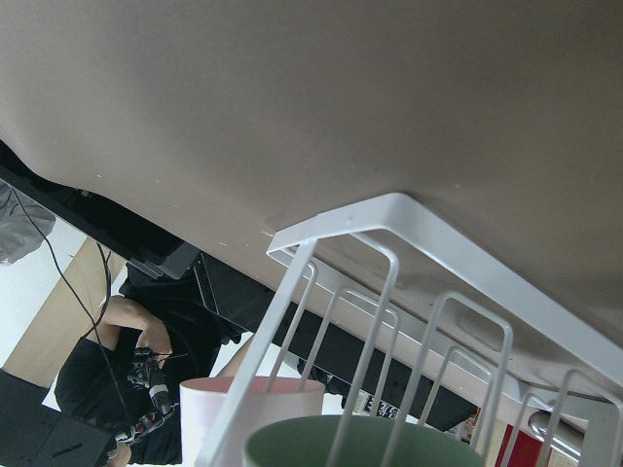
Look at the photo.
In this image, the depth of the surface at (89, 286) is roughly 920 millimetres.
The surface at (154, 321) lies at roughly 1360 millimetres from the camera.
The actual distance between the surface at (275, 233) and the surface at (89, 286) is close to 788 millimetres.
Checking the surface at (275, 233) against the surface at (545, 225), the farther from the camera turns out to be the surface at (275, 233).
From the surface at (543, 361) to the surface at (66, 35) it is 282 millimetres.
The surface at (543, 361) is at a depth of 259 millimetres.
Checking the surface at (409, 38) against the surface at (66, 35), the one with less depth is the surface at (409, 38).
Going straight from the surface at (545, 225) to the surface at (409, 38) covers 74 millimetres.
